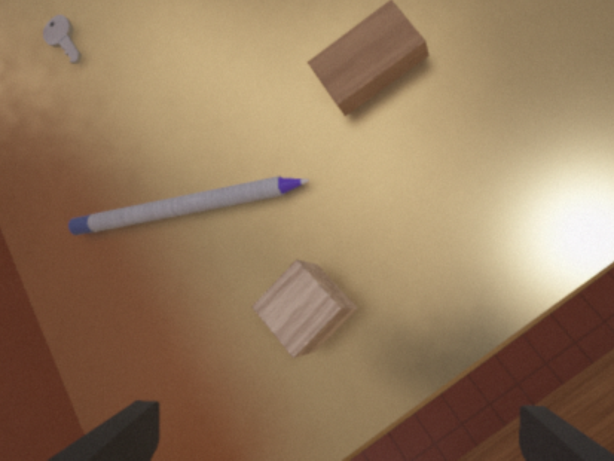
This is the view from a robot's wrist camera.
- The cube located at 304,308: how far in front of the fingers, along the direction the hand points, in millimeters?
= 93
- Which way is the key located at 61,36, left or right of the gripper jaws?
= left
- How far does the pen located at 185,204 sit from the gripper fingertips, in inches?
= 6.6
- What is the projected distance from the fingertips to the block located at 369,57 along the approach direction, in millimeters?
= 128
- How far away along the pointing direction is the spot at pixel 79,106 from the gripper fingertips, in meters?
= 0.196
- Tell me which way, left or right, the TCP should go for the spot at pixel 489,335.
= right
